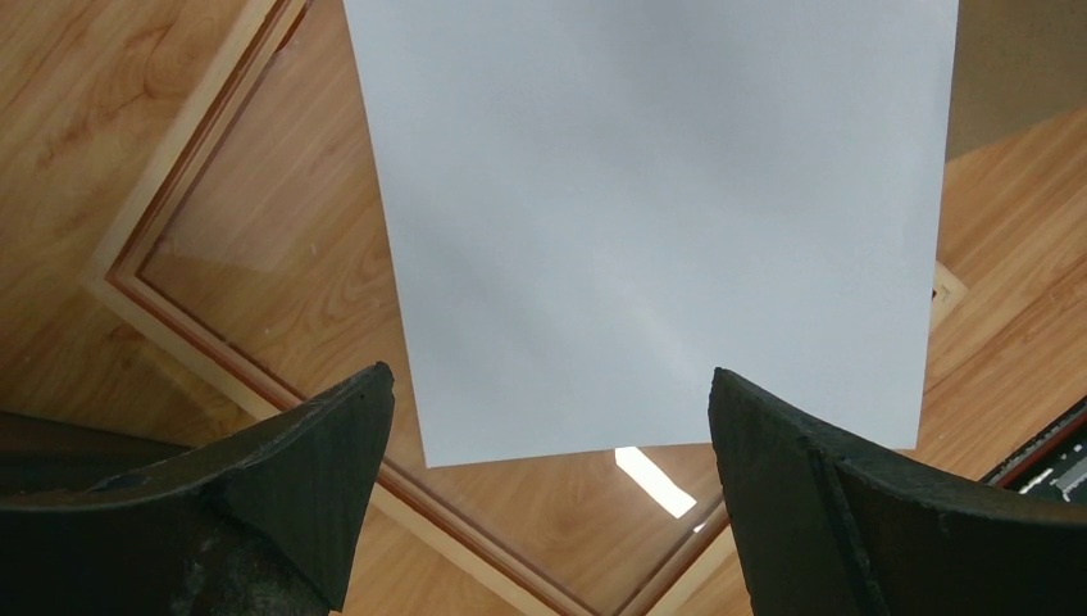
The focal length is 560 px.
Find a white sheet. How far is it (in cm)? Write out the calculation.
Position in the image: (662, 161)
Edge pixels: (389, 232), (936, 232)
Size in the image = 936 - 389 = 547 px
Actual size ~ 33.2 cm
Distance from the camera = focal length * actual size / size in the image = 560 * 33.2 / 547 = 34.0 cm
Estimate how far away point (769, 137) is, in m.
0.328
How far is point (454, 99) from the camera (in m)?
0.337
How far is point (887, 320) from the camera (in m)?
0.335
